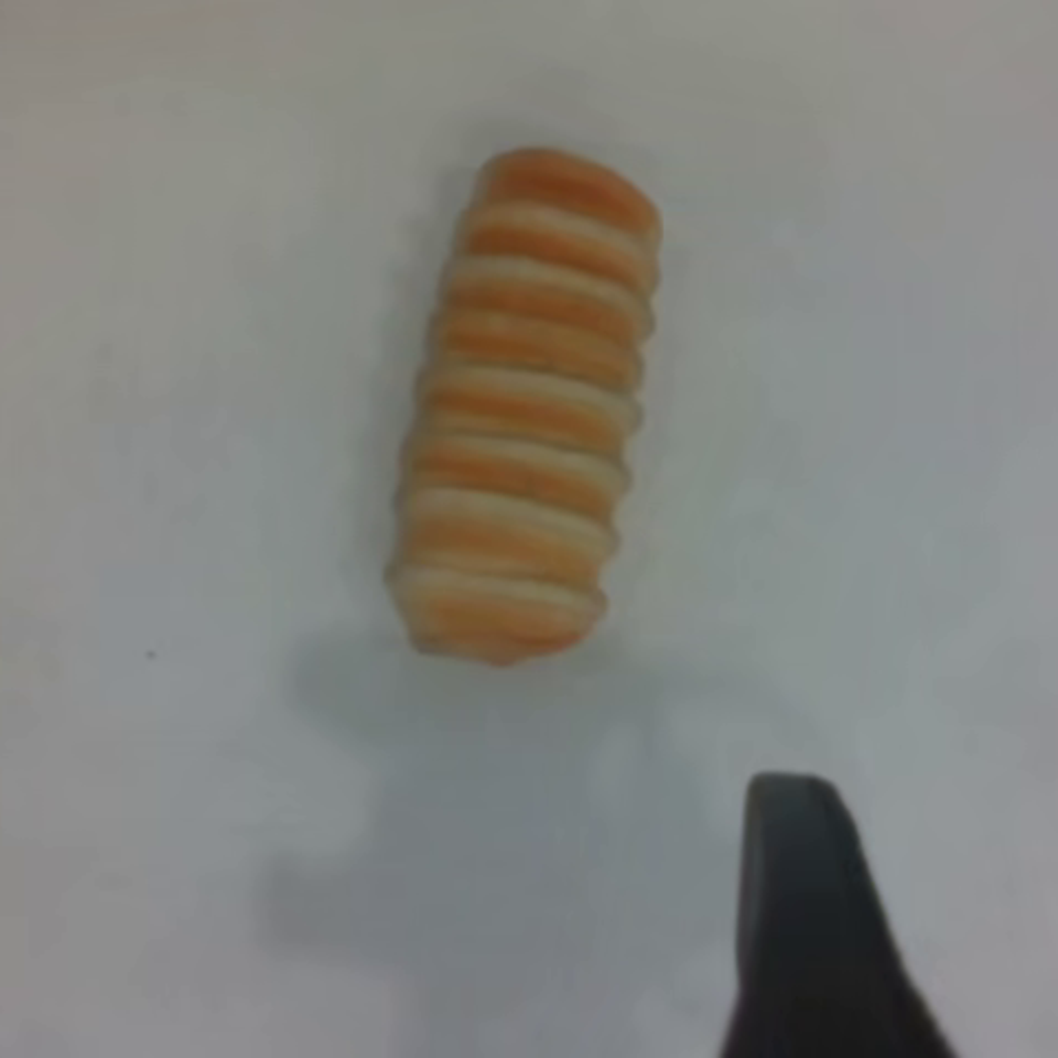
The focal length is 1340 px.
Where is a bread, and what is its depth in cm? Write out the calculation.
Pixel: (514, 479)
Endpoints: (480, 660), (573, 158)
Size in the image = sqrt((573 - 480)^2 + (660 - 158)^2) = 511 px
Real size ≈ 14.2 cm
Distance = focal length * real size / size in the image = 1340 * 14.2 / 511 = 37.2 cm
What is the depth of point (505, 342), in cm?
36.1
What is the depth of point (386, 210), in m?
0.399
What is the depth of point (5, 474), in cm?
36.8
